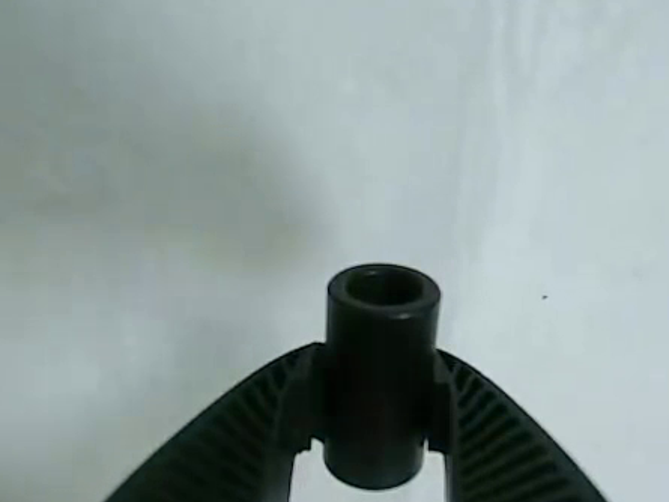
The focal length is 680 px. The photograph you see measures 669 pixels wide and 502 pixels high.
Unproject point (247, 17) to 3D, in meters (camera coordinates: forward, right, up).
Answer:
(0.149, -0.018, 0.050)

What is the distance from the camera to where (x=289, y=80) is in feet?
0.50

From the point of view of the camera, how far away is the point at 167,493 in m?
0.09

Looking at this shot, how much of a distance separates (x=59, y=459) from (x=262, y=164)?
85 millimetres

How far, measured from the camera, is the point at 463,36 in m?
0.15

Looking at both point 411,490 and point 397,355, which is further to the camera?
point 411,490

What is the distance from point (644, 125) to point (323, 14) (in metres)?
0.08

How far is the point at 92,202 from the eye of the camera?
15.5 centimetres

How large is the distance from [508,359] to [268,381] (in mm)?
72

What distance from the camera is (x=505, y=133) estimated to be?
0.15 meters

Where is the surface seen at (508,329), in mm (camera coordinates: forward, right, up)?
(163, 43, -19)

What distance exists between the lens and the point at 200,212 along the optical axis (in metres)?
0.16

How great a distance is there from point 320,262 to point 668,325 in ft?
0.29

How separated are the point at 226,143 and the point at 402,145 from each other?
0.04 meters

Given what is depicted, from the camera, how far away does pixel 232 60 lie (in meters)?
0.15

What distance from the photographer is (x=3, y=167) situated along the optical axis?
6.06 inches

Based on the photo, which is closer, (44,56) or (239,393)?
(239,393)

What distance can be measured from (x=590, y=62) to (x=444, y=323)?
6.9 centimetres

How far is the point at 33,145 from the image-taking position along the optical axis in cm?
15.3

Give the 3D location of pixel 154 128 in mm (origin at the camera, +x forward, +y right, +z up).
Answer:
(153, -39, 26)

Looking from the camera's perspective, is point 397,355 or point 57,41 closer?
point 397,355
